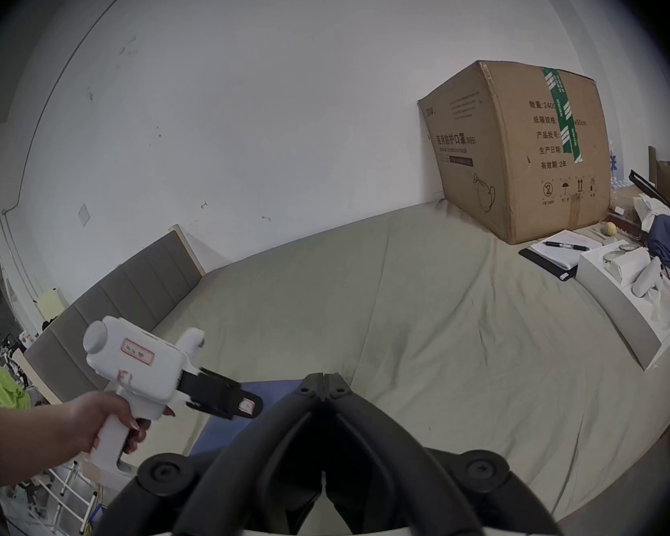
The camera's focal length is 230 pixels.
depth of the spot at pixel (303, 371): 40.1 cm.
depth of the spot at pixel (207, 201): 115.2 cm.
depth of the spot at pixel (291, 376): 39.7 cm.
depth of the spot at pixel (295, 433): 6.3 cm.
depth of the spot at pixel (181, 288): 112.5 cm.
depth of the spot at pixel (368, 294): 55.5 cm.
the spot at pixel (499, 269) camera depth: 46.0 cm.
